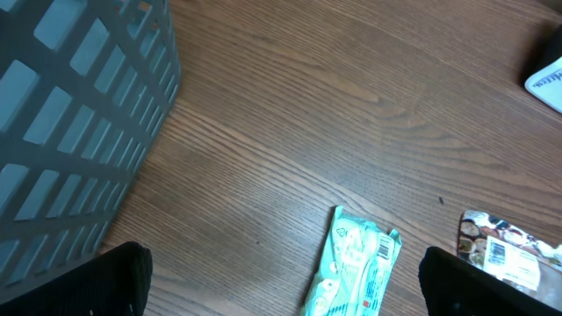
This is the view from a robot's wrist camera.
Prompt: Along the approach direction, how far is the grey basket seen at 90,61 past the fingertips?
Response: 7.4 cm

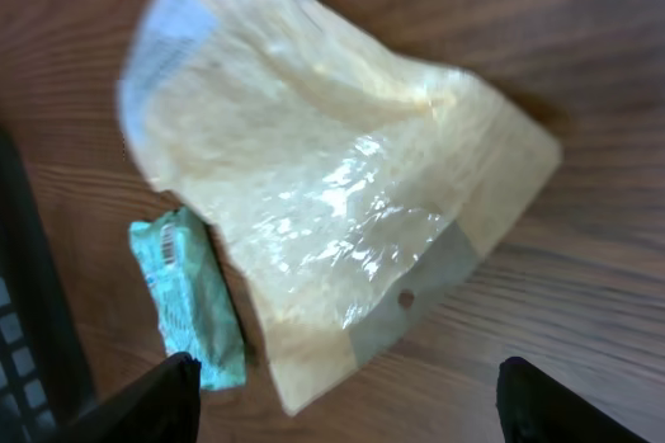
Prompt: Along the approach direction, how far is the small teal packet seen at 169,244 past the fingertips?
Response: 15.9 cm

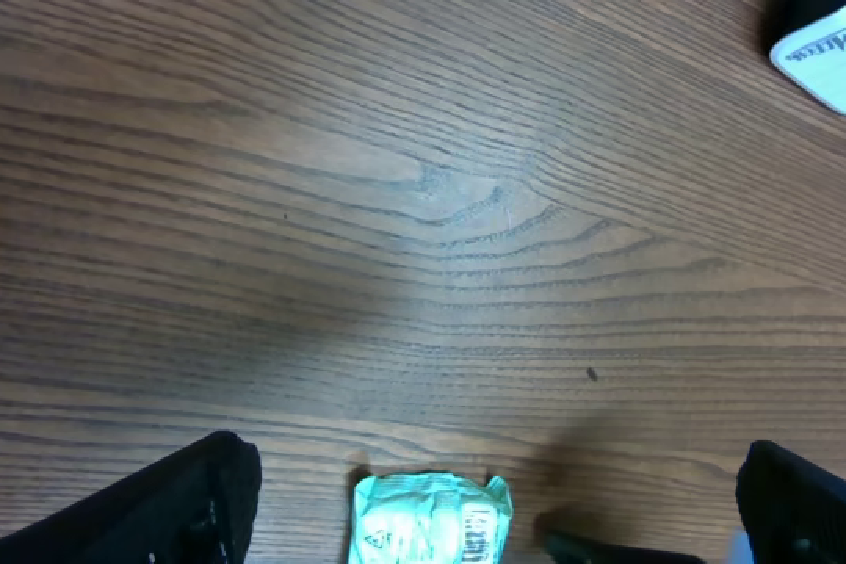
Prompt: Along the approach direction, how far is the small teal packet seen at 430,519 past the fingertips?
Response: 9.3 cm

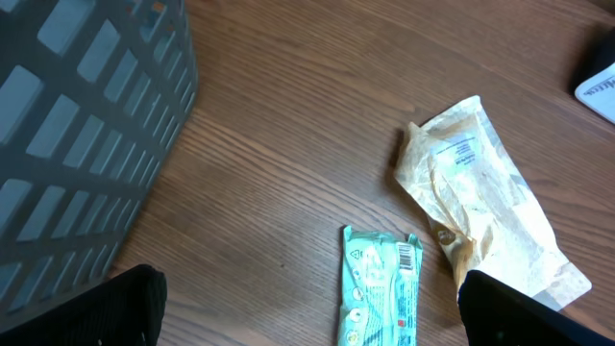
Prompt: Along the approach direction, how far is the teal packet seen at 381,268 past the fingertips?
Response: 15.4 cm

